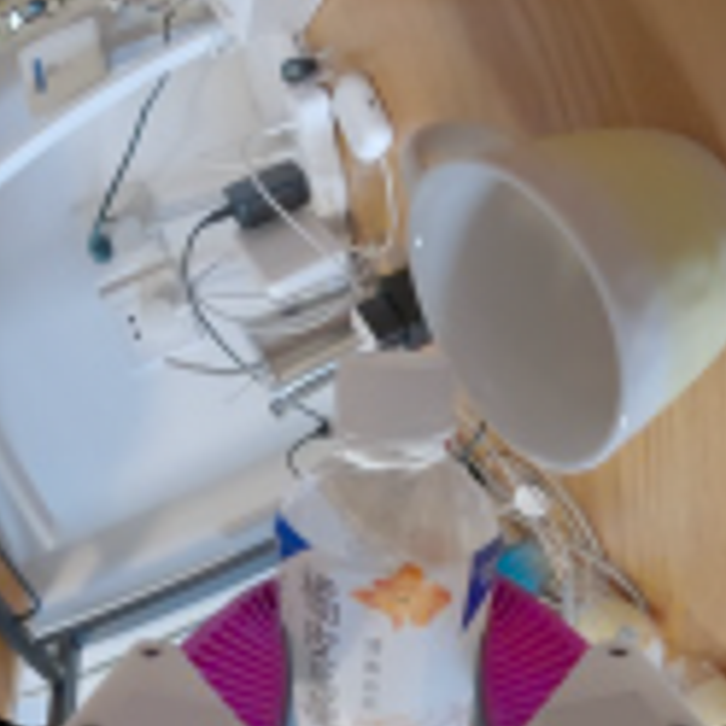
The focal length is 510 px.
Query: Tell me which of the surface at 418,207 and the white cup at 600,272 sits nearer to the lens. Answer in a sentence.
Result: From the camera's viewpoint, the closer of the surface at 418,207 and the white cup at 600,272 is the white cup at 600,272.
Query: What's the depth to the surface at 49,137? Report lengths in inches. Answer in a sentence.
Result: Relative to the camera, the surface at 49,137 sits at a depth of 13.8 in.
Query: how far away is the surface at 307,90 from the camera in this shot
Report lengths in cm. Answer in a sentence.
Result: The distance from the camera to the surface at 307,90 is 35.0 cm.
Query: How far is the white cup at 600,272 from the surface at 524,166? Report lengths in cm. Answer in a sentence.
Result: The surface at 524,166 lies at a distance from the white cup at 600,272 of about 3.2 cm.
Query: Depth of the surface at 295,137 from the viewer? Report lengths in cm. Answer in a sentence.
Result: The distance between the lens and the surface at 295,137 is 37.4 cm.
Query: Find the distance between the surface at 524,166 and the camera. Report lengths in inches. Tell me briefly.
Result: The depth of the surface at 524,166 is 4.1 in.
